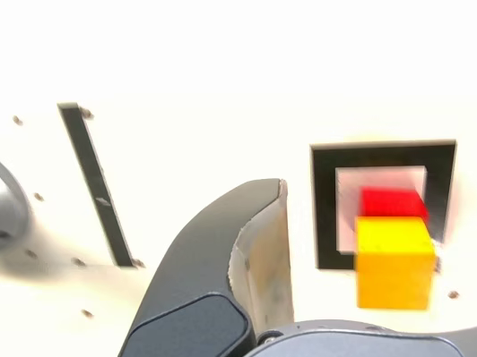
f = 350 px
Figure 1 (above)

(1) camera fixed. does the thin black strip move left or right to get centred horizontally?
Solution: Right
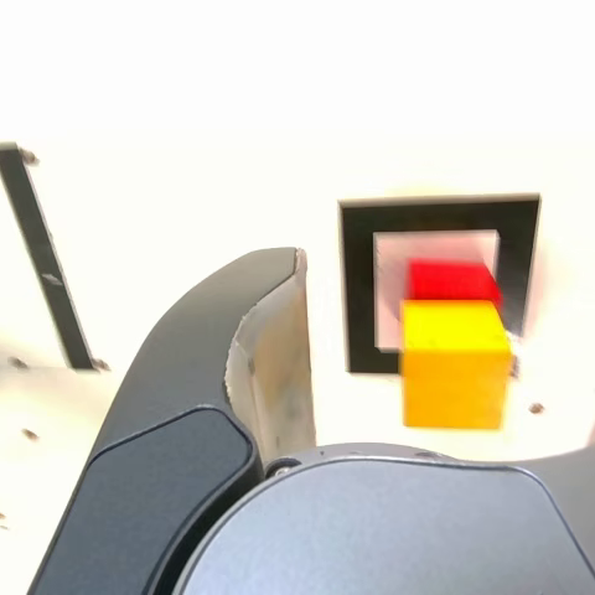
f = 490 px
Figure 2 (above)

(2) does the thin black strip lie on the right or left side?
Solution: Left
